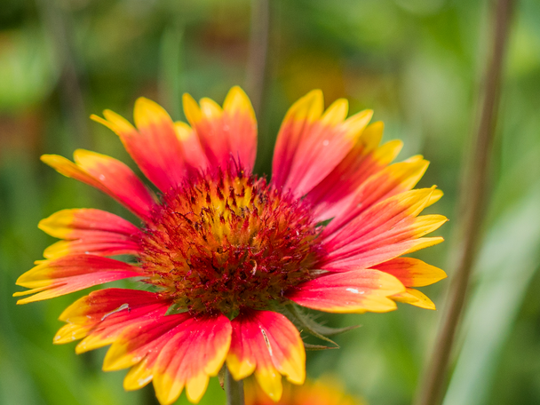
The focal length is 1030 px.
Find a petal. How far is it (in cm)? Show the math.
Position in the image: (71, 275)
Opposite edges: (17, 284), (139, 268)
Span in the image = √((139 − 17)² + (284 − 268)²) = 123 px
True span ≈ 1.8 cm
Distance from the camera = focal length × true span / span in the image = 1030 × 1.8 / 123 = 15.1 cm
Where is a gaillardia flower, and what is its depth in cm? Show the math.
Position in the image: (234, 240)
Opposite edges: (17, 293), (436, 190)
Span in the image = √((436 − 17)² + (293 − 190)²) = 431 px
True span ≈ 6.6 cm
Distance from the camera = focal length × true span / span in the image = 1030 × 6.6 / 431 = 15.8 cm
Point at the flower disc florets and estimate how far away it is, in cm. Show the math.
Position in the image: (228, 243)
Opposite edges: (141, 252), (319, 236)
Span in the image = √((319 − 141)² + (252 − 236)²) = 179 px
True span ≈ 2.8 cm
Distance from the camera = focal length × true span / span in the image = 1030 × 2.8 / 179 = 16.1 cm
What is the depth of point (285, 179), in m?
0.171
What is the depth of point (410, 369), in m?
0.256
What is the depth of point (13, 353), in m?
0.234
